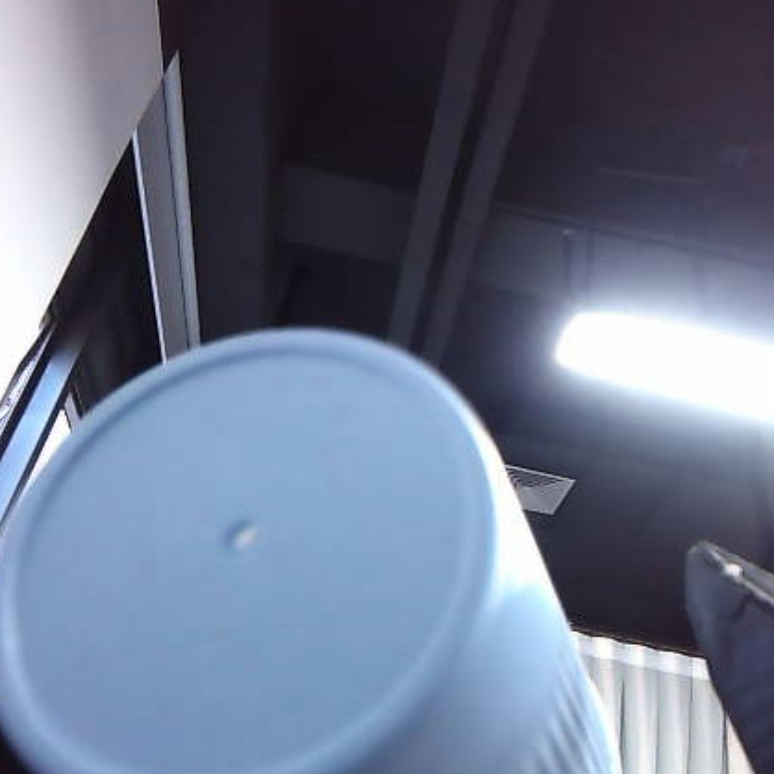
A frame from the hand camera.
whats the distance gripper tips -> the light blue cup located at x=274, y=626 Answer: 0.055 m.
